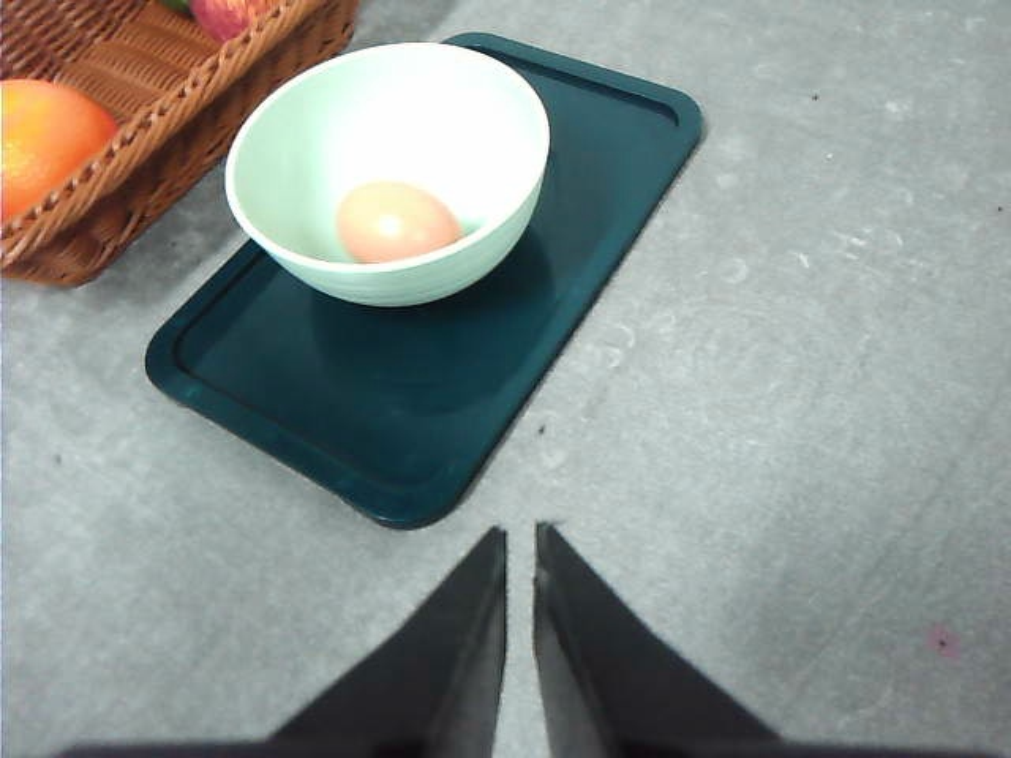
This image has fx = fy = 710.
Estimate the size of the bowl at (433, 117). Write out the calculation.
True size: about 12.6 cm
Edge pixels: (226, 174), (542, 174)
Apparent size = 542 - 226 = 316 px
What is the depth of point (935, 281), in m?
0.32
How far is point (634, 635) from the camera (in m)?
0.09
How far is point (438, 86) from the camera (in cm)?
33.6
